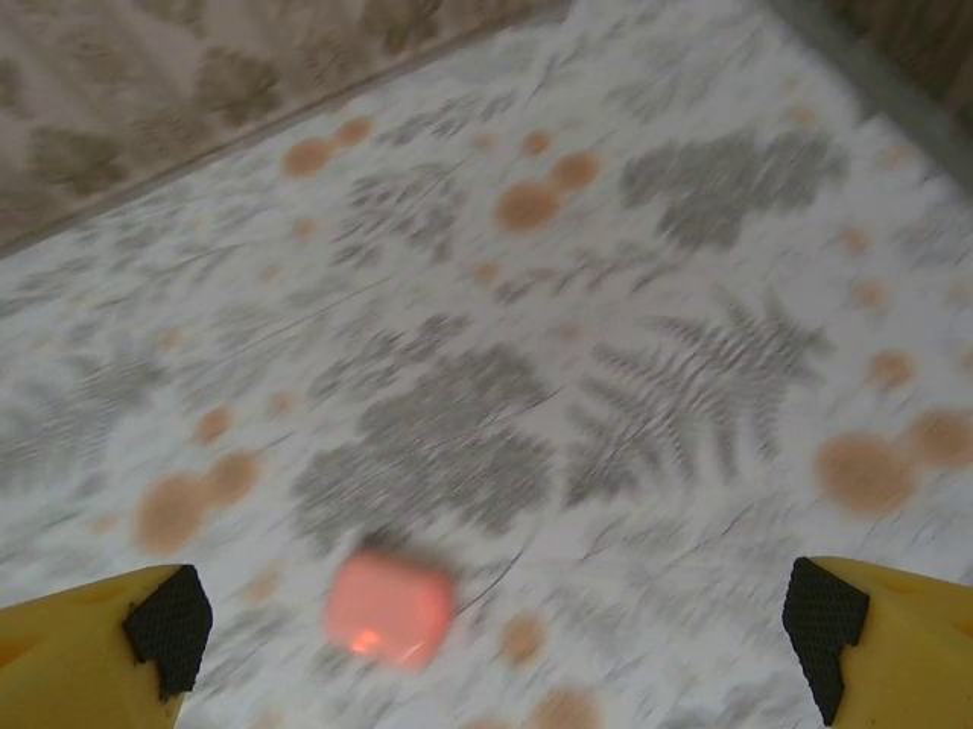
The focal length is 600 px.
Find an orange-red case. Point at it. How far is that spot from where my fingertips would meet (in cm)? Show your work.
Where the fingertips would meet: at (498, 590), depth: about 9.3 cm
Orange-red case: at (388, 608), depth: about 26.9 cm
Forward = object depth - fingertip depth = 26.9 - 9.3 = 17.6 cm
Right of the fingertips: about -4.8 cm
Down from the fingertips: about 7.6 cm
Distance = sqrt(forward^2 + right^2 + down^2) = sqrt(17.6^2 + (-4.8)^2 + 7.6^2) = 19.8 cm
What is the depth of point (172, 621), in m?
0.085
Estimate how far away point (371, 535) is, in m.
0.310
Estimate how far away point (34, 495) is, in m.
0.364
